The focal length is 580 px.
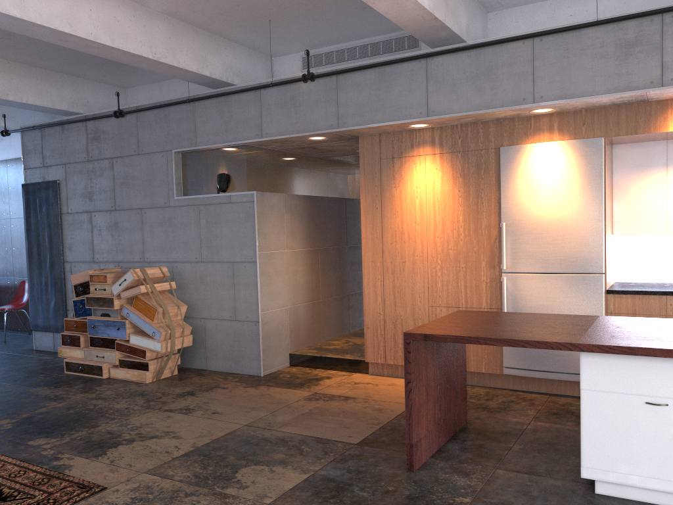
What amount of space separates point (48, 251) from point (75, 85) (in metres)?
2.42

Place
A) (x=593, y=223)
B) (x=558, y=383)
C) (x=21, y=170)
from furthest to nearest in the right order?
1. (x=21, y=170)
2. (x=558, y=383)
3. (x=593, y=223)

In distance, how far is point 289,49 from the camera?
7.35 m

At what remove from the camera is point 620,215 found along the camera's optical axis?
19.0 ft

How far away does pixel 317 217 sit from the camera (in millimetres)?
7803

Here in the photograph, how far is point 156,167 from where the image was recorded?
24.2 feet

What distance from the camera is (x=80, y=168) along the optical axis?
319 inches

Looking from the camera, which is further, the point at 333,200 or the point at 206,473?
the point at 333,200

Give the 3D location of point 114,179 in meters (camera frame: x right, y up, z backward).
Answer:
(-3.30, 1.15, -7.78)

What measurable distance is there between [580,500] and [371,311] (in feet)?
11.3

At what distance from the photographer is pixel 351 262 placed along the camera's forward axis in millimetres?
8632

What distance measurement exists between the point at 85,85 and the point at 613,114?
23.4 ft

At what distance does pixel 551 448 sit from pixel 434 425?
0.89 m

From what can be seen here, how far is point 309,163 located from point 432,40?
9.37 ft

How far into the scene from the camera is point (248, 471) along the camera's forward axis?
160 inches

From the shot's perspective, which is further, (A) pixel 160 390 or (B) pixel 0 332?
(B) pixel 0 332

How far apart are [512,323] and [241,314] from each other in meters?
3.68

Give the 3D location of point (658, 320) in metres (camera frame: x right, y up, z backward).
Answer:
(2.10, -0.39, -4.11)

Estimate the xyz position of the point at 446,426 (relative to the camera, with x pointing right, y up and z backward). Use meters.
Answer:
(0.66, -1.25, -4.53)

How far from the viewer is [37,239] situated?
8.61 metres

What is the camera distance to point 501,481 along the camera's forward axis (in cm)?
379

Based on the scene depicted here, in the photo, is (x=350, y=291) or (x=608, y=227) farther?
(x=350, y=291)

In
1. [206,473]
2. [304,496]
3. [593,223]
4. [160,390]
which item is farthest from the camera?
[160,390]
